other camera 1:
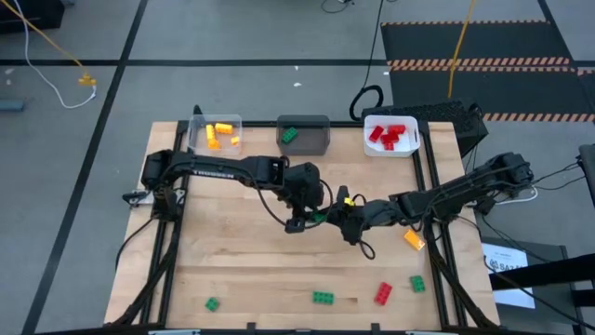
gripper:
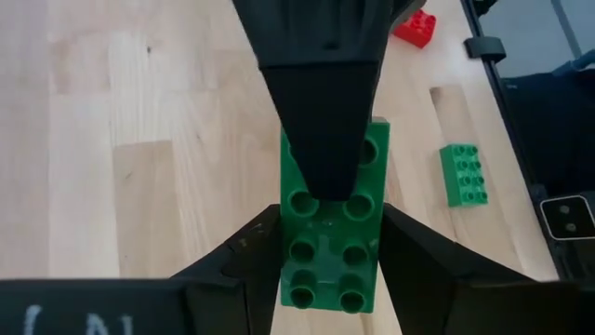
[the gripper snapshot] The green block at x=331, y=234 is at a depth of 94mm.
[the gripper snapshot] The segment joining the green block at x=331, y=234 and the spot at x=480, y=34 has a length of 411mm.
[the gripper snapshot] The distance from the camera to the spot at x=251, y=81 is 295mm.
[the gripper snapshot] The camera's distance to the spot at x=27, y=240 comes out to 221mm.
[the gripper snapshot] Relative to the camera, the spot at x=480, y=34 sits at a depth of 382mm.
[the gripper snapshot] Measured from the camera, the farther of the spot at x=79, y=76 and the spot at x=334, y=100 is the spot at x=79, y=76.
